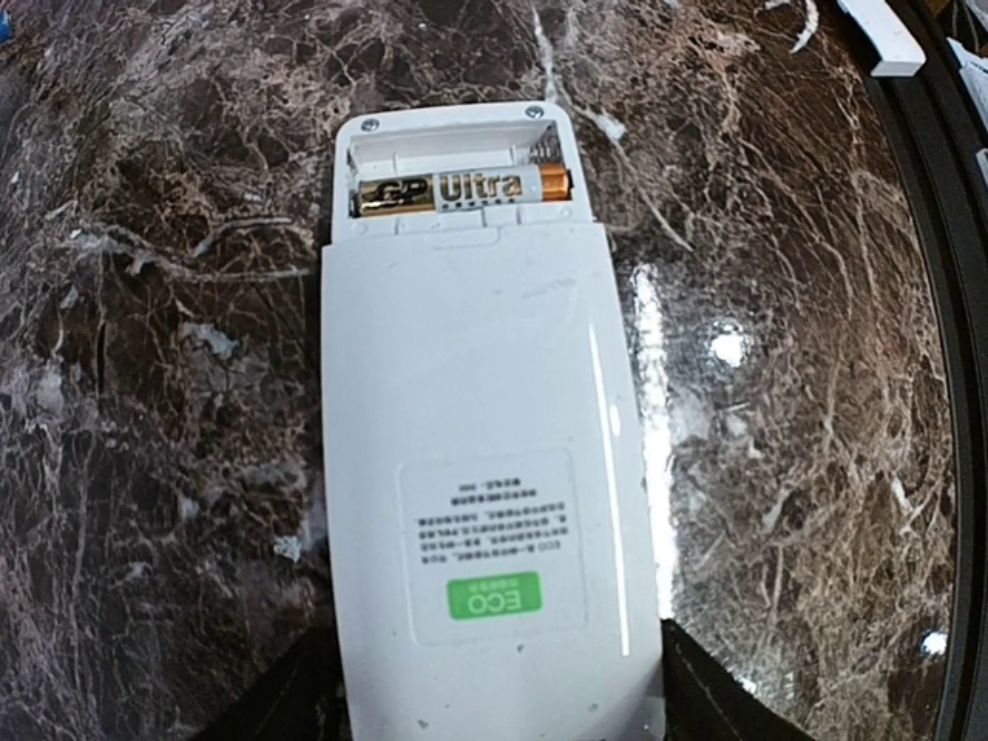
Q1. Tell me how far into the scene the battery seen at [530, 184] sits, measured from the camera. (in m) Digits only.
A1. 0.101

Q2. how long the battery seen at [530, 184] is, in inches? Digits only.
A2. 1.7

